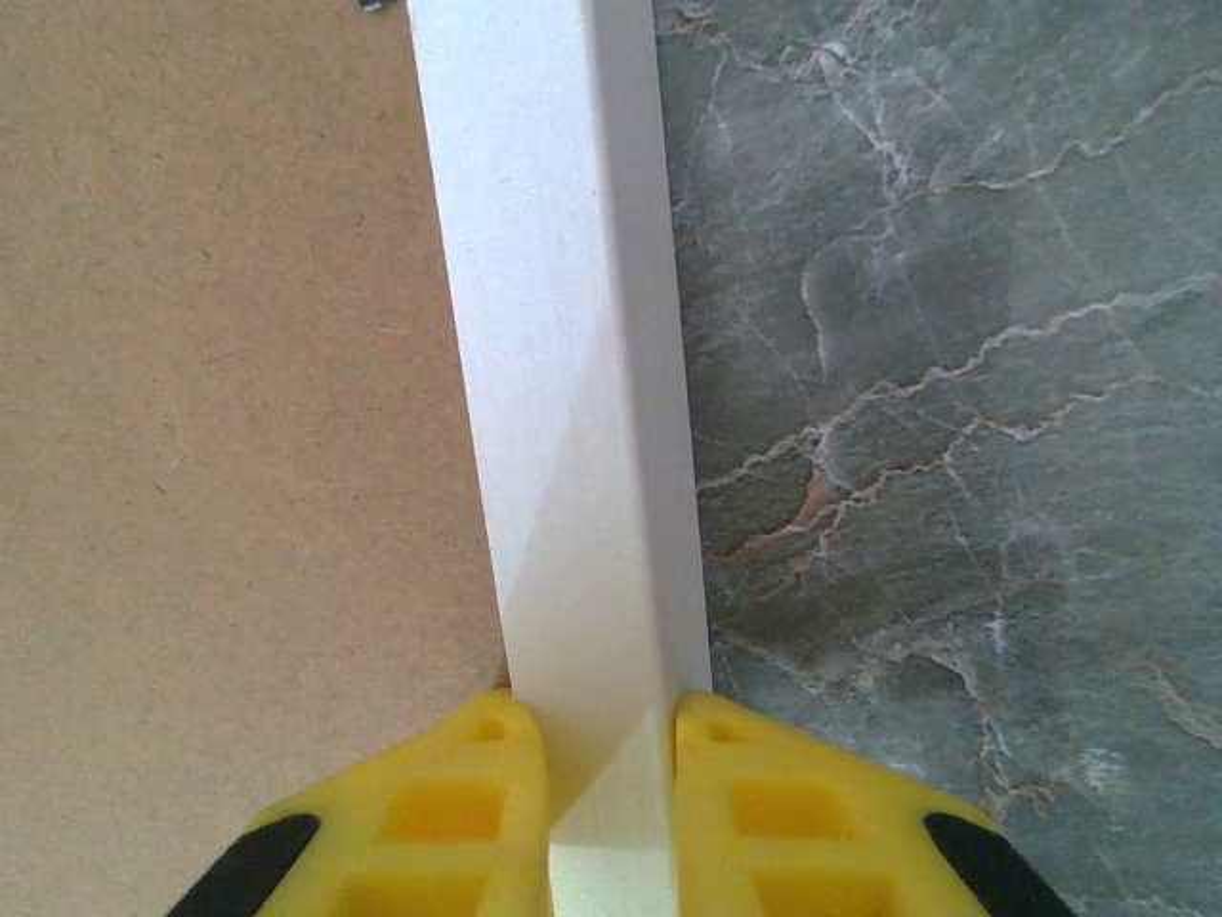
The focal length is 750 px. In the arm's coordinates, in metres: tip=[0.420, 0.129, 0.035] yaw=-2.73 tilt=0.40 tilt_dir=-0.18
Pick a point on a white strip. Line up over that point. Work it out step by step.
White strip: at (537, 86)
Where the gripper would land: (621, 733)
Offset right in the picture: about -0.007 m
Offset up in the picture: about 0.074 m
Picture right, in the arm's axes = (cos(yaw), sin(yaw)) = (cos(-2.73), sin(-2.73)) = (-0.916, -0.400)
Picture up, in the arm's axes = (-sin(yaw), cos(yaw)) = (0.400, -0.916)
Move = offset right * picture right + offset up * picture up = -0.007 * (-0.916, -0.400) + 0.074 * (0.400, -0.916) = (0.036, -0.065) m
Target = tip + move = (0.420, 0.129) + (0.036, -0.065) = (0.456, 0.064) m
Length of the move = sqrt(0.036^2 + (-0.065)^2) = 0.074 m
Already lined up (within 0.02 m)? 0.074 >= 0.02, so no
